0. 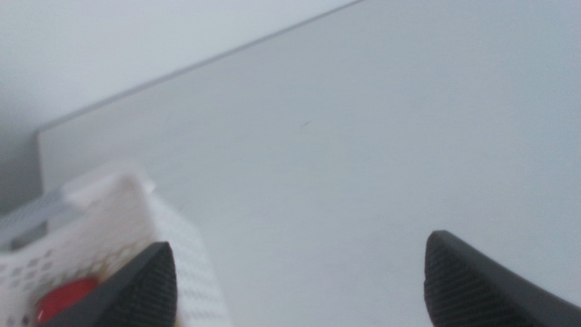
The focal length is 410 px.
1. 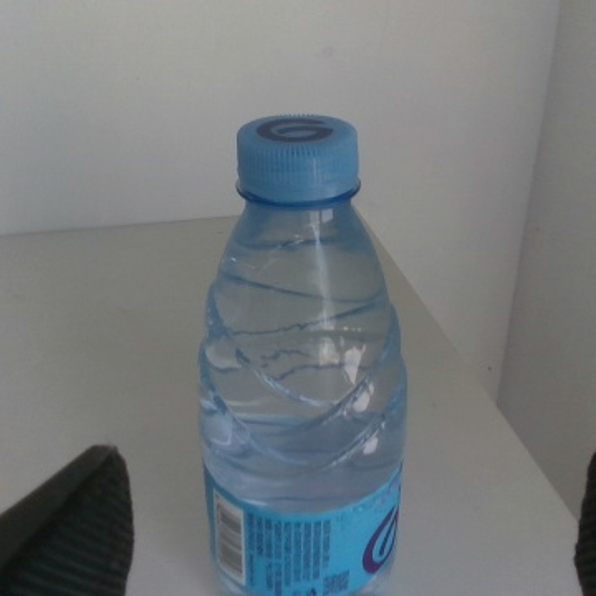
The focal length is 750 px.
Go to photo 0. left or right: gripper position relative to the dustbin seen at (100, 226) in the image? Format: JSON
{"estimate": "right"}
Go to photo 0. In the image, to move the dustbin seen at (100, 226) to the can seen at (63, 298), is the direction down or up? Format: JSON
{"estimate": "down"}
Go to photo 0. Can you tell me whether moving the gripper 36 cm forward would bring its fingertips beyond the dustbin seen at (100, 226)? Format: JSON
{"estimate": true}
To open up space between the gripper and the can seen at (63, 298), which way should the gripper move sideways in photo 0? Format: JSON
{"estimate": "right"}
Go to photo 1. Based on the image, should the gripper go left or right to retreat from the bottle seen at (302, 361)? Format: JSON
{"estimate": "right"}
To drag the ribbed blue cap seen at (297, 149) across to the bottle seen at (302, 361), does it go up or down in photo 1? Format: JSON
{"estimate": "down"}
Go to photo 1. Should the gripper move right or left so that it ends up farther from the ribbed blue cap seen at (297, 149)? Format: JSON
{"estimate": "right"}
